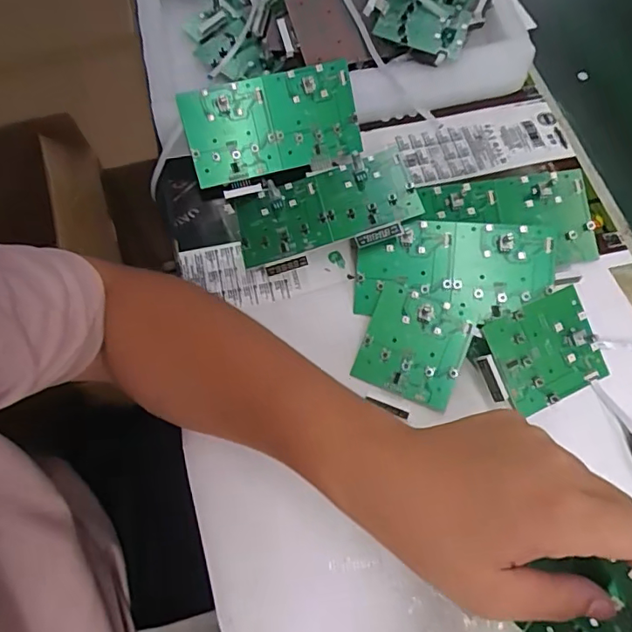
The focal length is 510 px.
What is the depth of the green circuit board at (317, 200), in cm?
43.7
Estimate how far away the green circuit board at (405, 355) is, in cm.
39.2
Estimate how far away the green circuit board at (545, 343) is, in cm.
38.3
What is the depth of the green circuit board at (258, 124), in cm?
45.6
